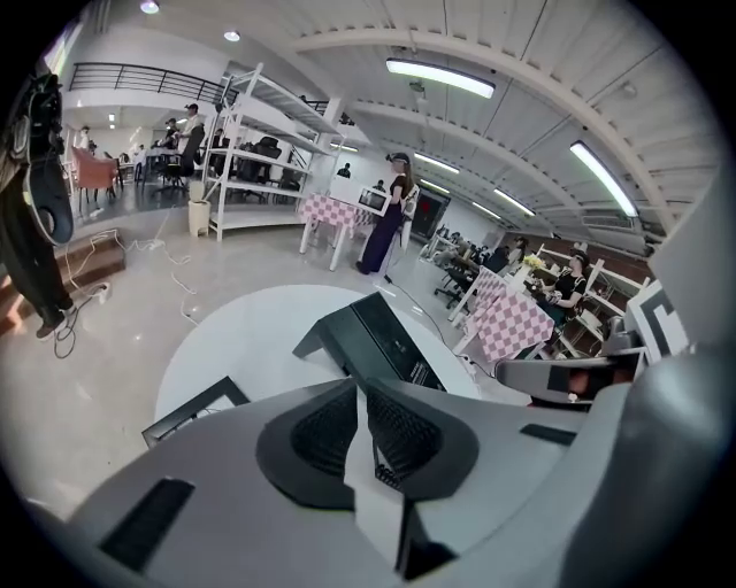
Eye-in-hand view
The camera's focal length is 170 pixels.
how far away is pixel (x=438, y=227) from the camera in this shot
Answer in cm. 490 centimeters
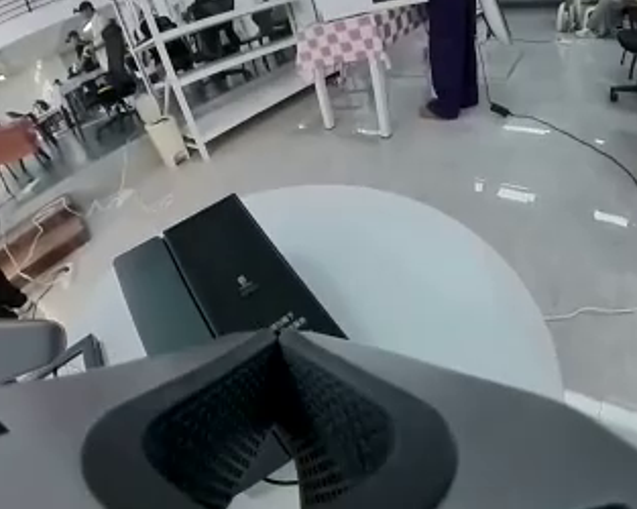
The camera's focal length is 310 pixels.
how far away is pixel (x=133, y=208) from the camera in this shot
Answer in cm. 190 centimeters
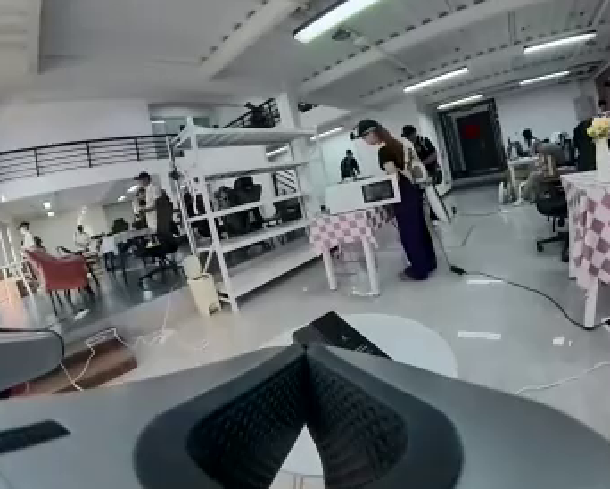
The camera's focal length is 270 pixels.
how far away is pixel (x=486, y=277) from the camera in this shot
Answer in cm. 208 centimeters
